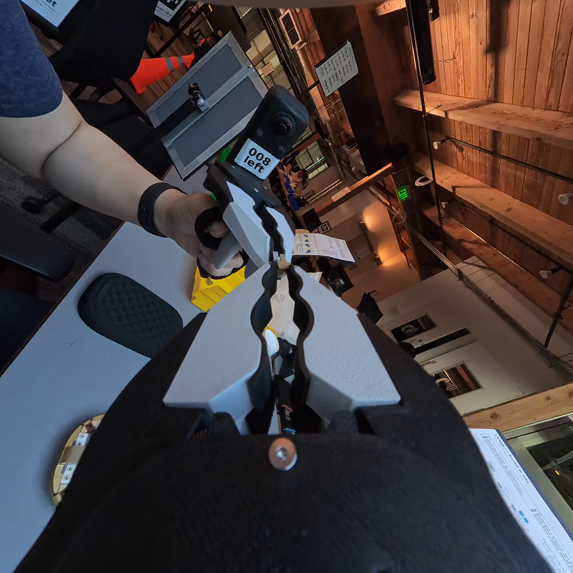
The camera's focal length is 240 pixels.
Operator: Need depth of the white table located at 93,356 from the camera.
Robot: 35.7 centimeters
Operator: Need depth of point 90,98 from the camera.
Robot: 128.9 centimeters
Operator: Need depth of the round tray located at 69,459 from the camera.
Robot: 26.8 centimeters
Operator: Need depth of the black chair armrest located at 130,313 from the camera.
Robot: 42.1 centimeters
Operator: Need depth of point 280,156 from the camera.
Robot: 24.8 centimeters
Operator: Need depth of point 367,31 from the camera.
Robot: 378.7 centimeters
